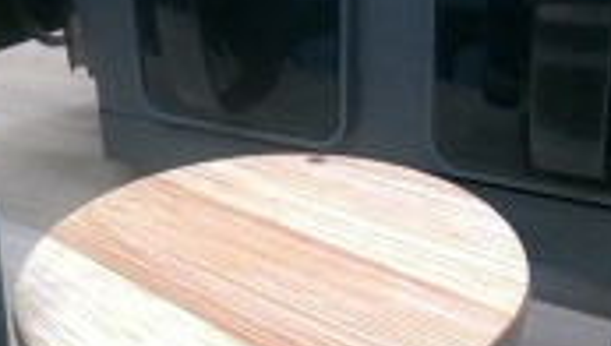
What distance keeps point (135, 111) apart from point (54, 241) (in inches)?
8.71

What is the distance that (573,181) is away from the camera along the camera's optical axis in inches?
9.44

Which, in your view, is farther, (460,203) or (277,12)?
(277,12)

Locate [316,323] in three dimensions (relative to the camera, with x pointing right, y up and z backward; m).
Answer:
(0.001, -0.021, -0.106)

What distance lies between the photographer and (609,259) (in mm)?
245

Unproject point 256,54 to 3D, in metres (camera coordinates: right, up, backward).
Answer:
(-0.019, 0.044, -0.287)

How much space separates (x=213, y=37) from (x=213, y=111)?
43 millimetres

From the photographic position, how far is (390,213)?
0.132 metres

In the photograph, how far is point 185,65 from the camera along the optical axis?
28.4 centimetres

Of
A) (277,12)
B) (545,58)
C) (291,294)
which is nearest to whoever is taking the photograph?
(291,294)

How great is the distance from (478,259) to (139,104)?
0.240m

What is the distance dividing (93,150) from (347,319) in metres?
0.315

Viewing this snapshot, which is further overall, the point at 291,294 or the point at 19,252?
the point at 19,252

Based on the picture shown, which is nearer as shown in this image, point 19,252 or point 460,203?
point 460,203

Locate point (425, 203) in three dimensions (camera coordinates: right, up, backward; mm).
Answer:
(20, -5, -135)

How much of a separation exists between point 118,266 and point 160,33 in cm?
17.8

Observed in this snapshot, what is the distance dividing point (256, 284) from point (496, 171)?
155mm

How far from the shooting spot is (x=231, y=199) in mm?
140

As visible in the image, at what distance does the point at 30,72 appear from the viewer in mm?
530

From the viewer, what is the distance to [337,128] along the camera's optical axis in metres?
0.284

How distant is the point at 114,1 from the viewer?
317mm

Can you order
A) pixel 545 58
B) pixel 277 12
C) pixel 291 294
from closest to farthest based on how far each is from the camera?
pixel 291 294 < pixel 545 58 < pixel 277 12

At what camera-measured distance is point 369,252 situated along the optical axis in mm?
122
